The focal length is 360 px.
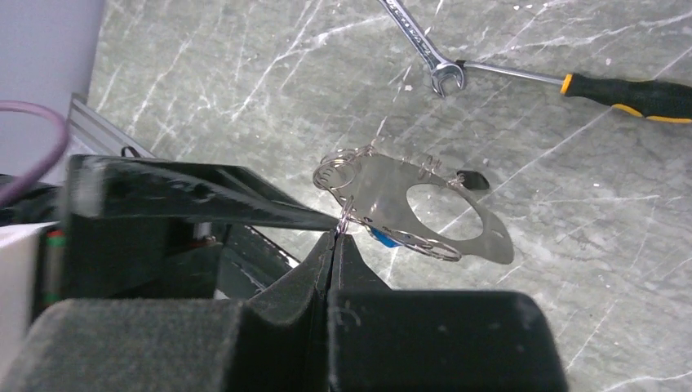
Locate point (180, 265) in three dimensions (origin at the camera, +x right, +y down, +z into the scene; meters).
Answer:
(-0.093, 0.038, 0.191)

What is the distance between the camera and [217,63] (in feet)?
1.566

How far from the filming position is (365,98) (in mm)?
399

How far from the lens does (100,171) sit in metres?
0.128

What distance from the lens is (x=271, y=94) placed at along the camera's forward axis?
1.474 ft

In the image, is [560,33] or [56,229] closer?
[56,229]

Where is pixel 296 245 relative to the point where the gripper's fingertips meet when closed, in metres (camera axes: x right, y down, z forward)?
(-0.069, 0.049, 0.319)

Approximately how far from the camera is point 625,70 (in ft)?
0.985

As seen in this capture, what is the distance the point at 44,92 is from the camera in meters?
0.571

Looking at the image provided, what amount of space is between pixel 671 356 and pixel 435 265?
220mm

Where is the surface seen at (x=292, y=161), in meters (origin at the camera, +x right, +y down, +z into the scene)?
(-0.076, -0.041, 0.451)

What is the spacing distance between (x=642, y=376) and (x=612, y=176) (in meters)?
0.190

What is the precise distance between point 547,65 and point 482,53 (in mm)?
60

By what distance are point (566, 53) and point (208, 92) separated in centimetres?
43.2

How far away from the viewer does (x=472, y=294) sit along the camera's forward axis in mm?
34

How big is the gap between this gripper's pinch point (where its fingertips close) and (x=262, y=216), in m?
0.047

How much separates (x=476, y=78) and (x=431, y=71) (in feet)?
0.151

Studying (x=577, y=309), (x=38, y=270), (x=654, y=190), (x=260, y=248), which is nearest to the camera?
(x=38, y=270)

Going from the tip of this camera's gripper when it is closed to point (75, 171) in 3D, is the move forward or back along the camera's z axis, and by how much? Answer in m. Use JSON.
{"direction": "back", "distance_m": 0.020}

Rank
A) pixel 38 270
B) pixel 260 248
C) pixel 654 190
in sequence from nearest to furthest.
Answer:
pixel 38 270 → pixel 654 190 → pixel 260 248

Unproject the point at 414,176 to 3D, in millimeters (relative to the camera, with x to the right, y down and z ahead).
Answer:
(33, -9, 190)

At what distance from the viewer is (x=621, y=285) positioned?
0.324 metres

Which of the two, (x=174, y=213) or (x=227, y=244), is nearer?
(x=174, y=213)

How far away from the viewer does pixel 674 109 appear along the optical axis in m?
0.271

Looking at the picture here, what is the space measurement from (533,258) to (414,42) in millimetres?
251

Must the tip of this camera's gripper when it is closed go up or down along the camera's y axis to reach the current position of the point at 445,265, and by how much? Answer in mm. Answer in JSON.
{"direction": "down", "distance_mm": 59}
